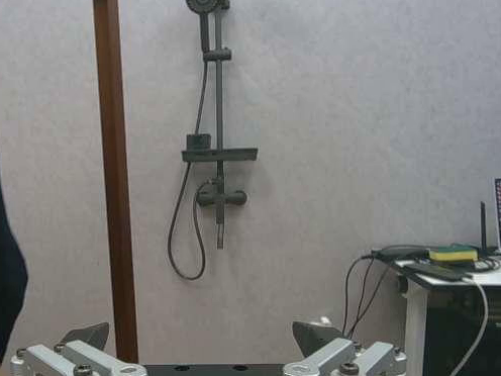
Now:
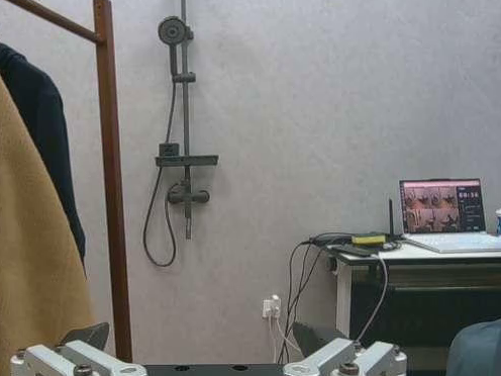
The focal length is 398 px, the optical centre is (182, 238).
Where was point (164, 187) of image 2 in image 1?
[192, 186]
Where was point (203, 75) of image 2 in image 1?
[241, 51]
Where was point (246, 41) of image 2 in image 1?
[295, 9]
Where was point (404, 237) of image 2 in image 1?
[499, 251]
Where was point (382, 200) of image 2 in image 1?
[469, 205]
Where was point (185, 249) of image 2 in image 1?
[216, 259]
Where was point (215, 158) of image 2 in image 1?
[254, 151]
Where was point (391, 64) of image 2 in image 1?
[484, 28]
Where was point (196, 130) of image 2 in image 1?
[231, 119]
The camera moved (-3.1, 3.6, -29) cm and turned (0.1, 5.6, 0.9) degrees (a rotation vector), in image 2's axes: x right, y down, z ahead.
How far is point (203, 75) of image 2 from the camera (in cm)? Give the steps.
In image 1: (241, 51)
Lens distortion: small
Without the rotation = (241, 51) rotated by (-0.1, -5.6, -0.9) degrees = (199, 53)
Disparity in y = 53 − 75 = -22 px
Pixels from centre = 53 − 238 = -185 px
Depth = (focal length × move down − pixels from centre × move ahead) ÷ disparity = (398 × 3.6 − (-185) × (-29)) ÷ (-22) = (1432.8 − 5365) ÷ (-22) = -3932.2 ÷ (-22) = 178.7 cm
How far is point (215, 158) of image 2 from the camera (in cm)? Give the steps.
In image 1: (254, 151)
Lens distortion: small
Without the rotation = (254, 151) rotated by (-0.1, -5.6, -0.9) degrees = (213, 152)
Disparity in y = 152 − 158 = -6 px, too small to triangulate
Depth ≈ 175.2 cm
